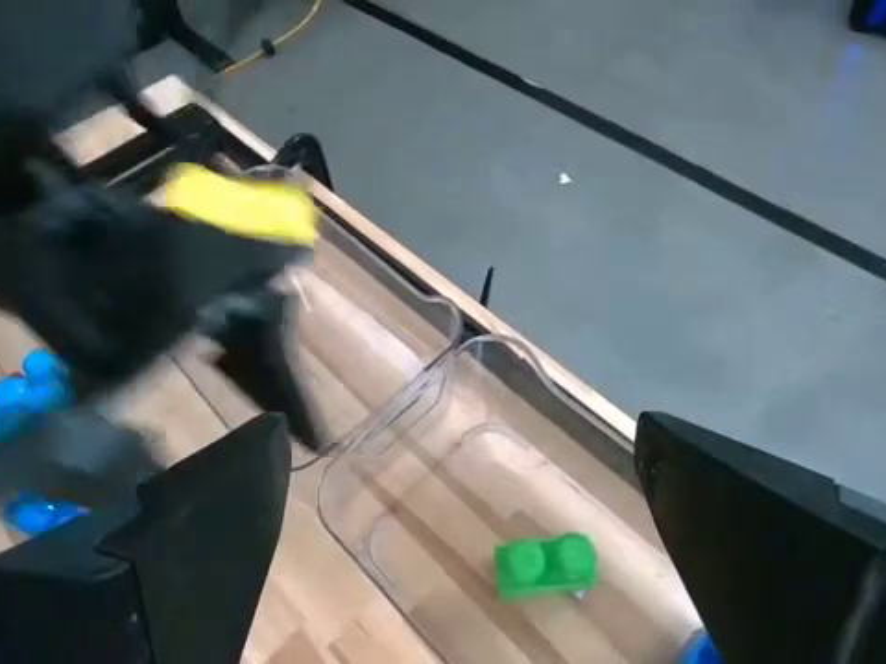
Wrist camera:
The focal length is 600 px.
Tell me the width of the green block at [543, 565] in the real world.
Roughly 1.2 inches
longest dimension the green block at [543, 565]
Roughly 2.6 inches
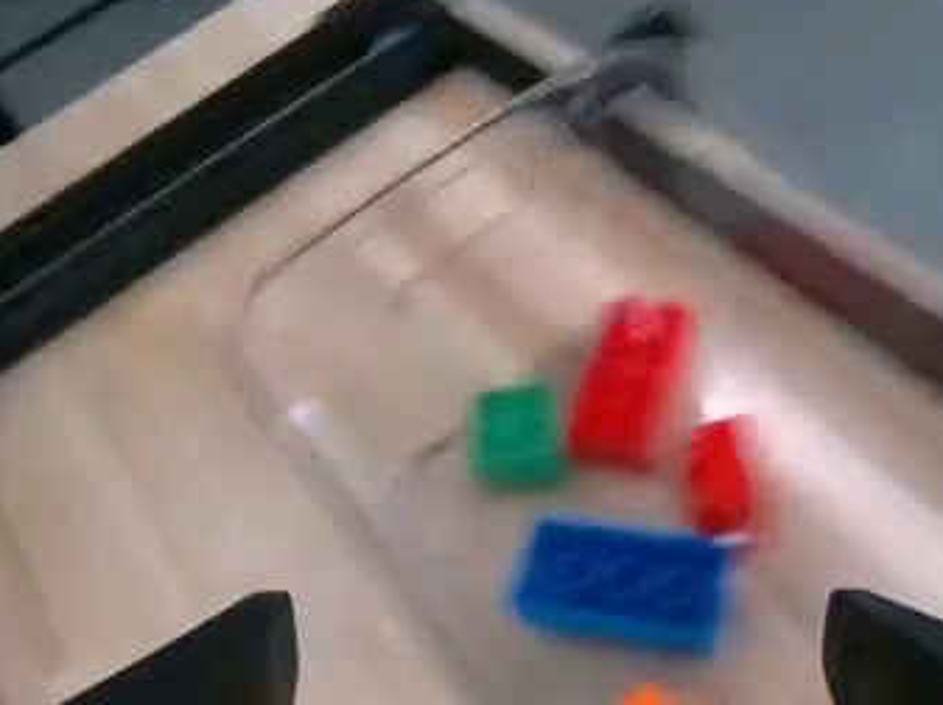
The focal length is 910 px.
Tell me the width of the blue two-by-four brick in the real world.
Roughly 1.4 inches
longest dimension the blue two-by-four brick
Roughly 2.5 inches
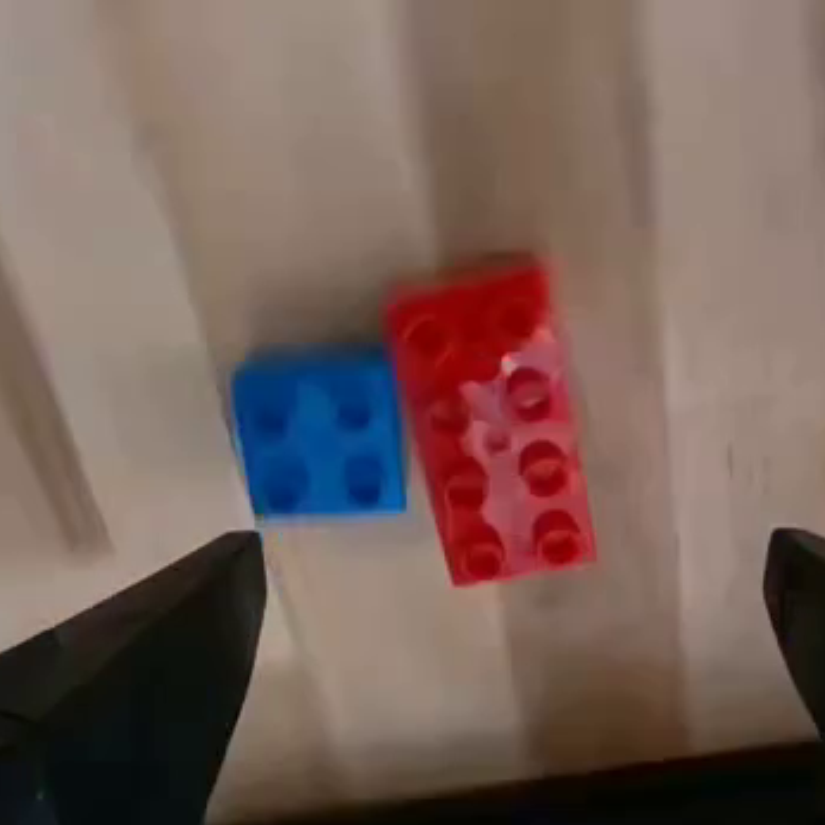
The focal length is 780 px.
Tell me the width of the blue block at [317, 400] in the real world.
Roughly 1.3 inches
